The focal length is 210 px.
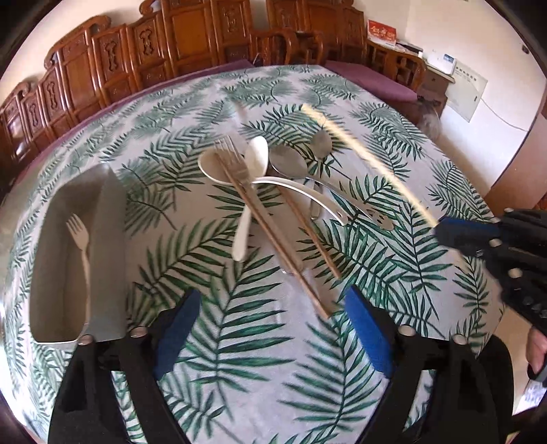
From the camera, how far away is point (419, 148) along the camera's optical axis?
28.9 cm

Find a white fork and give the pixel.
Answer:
(80, 239)

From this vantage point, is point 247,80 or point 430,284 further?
point 247,80

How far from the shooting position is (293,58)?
559 mm

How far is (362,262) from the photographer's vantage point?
0.595 feet

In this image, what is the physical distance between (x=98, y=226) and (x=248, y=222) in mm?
145

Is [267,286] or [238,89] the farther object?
[238,89]

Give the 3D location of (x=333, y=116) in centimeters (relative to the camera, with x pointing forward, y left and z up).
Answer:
(31.9, -10.6, 20.3)

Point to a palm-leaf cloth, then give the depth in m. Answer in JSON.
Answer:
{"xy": [222, 359], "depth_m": 0.138}

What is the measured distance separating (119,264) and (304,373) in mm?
194

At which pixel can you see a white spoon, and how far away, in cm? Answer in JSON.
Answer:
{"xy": [257, 155], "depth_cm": 23.3}

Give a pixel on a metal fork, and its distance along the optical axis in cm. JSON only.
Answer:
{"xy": [228, 159], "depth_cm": 22.6}

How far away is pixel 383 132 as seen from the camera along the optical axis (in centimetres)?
30.5

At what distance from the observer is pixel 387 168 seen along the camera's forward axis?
0.251m

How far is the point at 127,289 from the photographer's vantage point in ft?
0.537

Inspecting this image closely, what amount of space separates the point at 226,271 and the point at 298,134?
220mm

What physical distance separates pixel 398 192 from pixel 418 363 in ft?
0.758

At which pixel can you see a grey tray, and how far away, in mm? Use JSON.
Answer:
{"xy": [113, 222], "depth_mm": 173}

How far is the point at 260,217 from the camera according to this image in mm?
194

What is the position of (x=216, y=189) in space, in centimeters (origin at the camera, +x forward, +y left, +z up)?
(22.6, 6.3, 4.8)

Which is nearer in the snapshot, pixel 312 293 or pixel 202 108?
pixel 312 293

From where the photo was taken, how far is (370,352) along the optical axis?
0.244 feet
